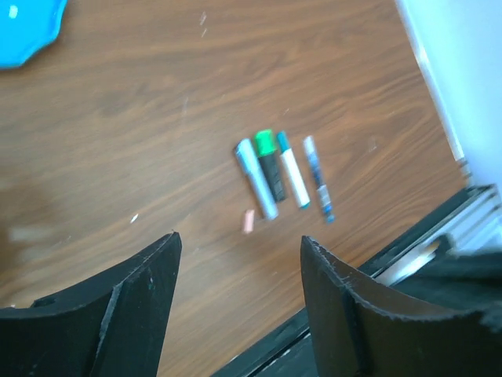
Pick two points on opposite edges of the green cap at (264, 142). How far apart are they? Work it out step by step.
Real span ≈ 3.4 cm
Opposite edges: (262, 130), (267, 154)
Span in the image = sqrt((267 - 262)^2 + (154 - 130)^2) = 25 px
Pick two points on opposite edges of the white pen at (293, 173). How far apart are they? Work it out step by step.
Real span ≈ 12.1 cm
Opposite edges: (279, 133), (305, 207)
Span in the image = sqrt((305 - 279)^2 + (207 - 133)^2) = 78 px
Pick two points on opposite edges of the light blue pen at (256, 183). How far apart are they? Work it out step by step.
Real span ≈ 11.7 cm
Opposite edges: (240, 142), (271, 219)
Span in the image = sqrt((271 - 240)^2 + (219 - 142)^2) = 83 px
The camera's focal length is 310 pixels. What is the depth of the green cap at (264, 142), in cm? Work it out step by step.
Depth = focal length * real span / span in the image = 310 * 3.4 / 25 = 42.2 cm
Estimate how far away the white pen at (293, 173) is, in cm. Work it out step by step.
Depth = focal length * real span / span in the image = 310 * 12.1 / 78 = 48.1 cm
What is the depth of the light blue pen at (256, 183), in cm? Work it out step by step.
Depth = focal length * real span / span in the image = 310 * 11.7 / 83 = 43.7 cm
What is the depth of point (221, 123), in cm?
43.6
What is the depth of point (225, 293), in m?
0.415
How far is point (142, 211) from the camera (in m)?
0.381
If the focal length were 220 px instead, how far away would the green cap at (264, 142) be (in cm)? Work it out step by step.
Depth = focal length * real span / span in the image = 220 * 3.4 / 25 = 29.9 cm
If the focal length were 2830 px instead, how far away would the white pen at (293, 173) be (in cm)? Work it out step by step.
Depth = focal length * real span / span in the image = 2830 * 12.1 / 78 = 439.0 cm
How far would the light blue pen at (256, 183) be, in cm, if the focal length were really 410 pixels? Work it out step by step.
Depth = focal length * real span / span in the image = 410 * 11.7 / 83 = 57.8 cm
